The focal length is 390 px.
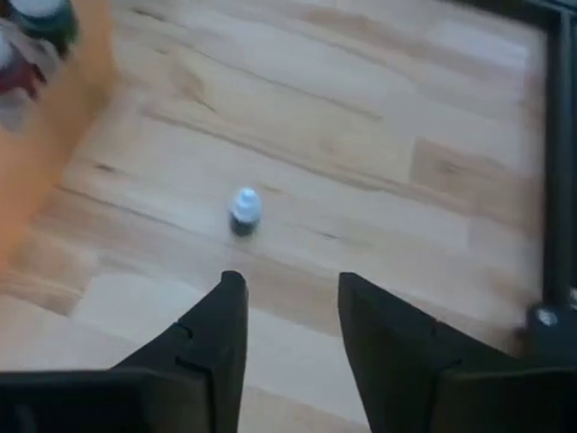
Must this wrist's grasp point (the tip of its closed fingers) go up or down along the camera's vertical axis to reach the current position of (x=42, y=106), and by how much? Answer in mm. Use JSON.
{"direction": "up", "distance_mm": 83}

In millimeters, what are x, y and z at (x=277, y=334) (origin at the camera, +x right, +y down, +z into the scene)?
(-8, 75, 245)

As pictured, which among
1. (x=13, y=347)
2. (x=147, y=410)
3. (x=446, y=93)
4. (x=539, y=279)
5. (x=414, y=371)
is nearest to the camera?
(x=147, y=410)

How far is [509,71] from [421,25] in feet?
0.299

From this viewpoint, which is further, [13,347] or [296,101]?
[296,101]

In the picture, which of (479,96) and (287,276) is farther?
(479,96)

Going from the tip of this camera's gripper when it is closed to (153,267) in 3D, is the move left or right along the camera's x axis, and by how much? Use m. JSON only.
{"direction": "left", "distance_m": 0.090}

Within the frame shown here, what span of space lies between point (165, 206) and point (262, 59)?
158 millimetres

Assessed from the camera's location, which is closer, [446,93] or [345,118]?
[345,118]

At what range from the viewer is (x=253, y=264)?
0.858 ft

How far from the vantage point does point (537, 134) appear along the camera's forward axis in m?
0.350

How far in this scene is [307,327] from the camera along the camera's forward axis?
0.250 meters

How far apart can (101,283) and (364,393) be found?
203 millimetres

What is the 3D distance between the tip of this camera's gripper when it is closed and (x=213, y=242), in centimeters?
16.3

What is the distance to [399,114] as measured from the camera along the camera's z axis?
13.18 inches

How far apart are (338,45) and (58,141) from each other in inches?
9.78

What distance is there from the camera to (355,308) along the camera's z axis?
92mm

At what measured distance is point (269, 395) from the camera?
23.1 centimetres

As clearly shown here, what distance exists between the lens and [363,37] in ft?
1.195

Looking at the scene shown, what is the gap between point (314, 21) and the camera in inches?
14.29

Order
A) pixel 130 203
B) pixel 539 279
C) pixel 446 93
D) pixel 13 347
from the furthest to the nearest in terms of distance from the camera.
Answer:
pixel 446 93, pixel 539 279, pixel 130 203, pixel 13 347

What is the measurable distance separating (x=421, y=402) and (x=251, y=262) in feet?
0.664

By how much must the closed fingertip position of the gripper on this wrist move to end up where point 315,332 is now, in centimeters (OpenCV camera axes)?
(1.5, 5.5, 14.1)

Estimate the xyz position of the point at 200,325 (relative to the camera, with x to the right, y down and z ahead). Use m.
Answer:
(-0.017, 0.020, 0.072)

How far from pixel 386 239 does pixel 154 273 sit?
0.534 feet

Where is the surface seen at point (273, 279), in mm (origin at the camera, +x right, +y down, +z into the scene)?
(-11, 42, 259)

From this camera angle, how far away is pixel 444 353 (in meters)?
0.064
